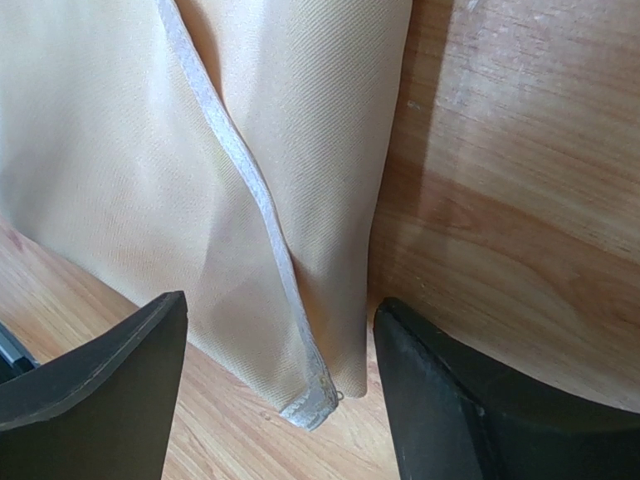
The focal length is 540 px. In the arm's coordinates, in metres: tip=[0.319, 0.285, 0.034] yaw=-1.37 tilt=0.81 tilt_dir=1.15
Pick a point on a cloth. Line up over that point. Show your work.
Cloth: at (190, 74)
Where the gripper would land: (286, 300)
Offset right in the image ≈ -0.040 m
Offset up in the image ≈ 0.057 m
Image right, in the arm's axes = (cos(yaw), sin(yaw)) = (cos(-1.37), sin(-1.37)) = (0.199, -0.980)
Image up, in the arm's axes = (-sin(yaw), cos(yaw)) = (0.980, 0.199)
Move = offset right × image right + offset up × image up = -0.040 × (0.199, -0.980) + 0.057 × (0.980, 0.199) = (0.048, 0.051) m
New position = tip + move = (0.319, 0.285) + (0.048, 0.051) = (0.367, 0.336) m
Distance to move = √(0.048² + 0.051²) = 0.070 m
Lined up already (within 0.02 m)? 0.070 ≥ 0.02, so no
